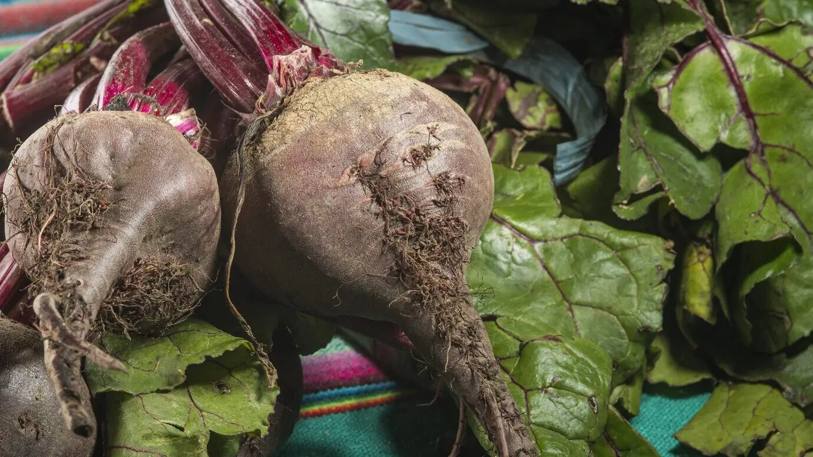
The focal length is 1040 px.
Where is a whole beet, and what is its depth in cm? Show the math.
Pixel: (377, 223)
Endpoints: (289, 96), (533, 454)
Apparent size = sqrt((533 - 289)^2 + (454 - 96)^2) = 433 px
Actual size ≈ 14.0 cm
Depth = focal length * actual size / apparent size = 1040 * 14.0 / 433 = 33.6 cm
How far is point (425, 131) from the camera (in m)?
0.340
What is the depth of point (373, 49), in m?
0.414
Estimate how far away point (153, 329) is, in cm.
33.3
